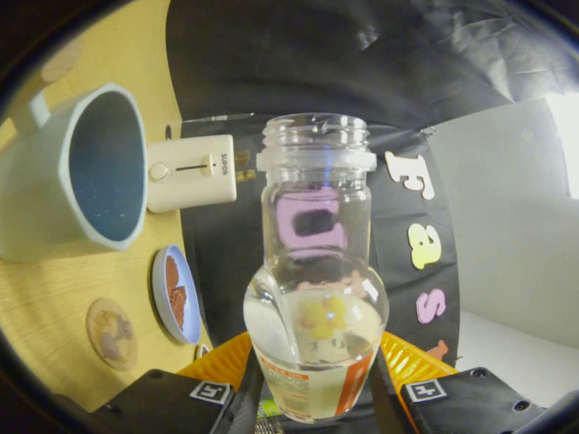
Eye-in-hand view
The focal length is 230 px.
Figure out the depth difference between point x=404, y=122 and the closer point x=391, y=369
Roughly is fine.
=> 108 centimetres
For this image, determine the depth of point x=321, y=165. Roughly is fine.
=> 7 centimetres
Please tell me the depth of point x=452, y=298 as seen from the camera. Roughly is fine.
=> 106 centimetres
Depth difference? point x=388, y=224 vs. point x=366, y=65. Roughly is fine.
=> 40 centimetres
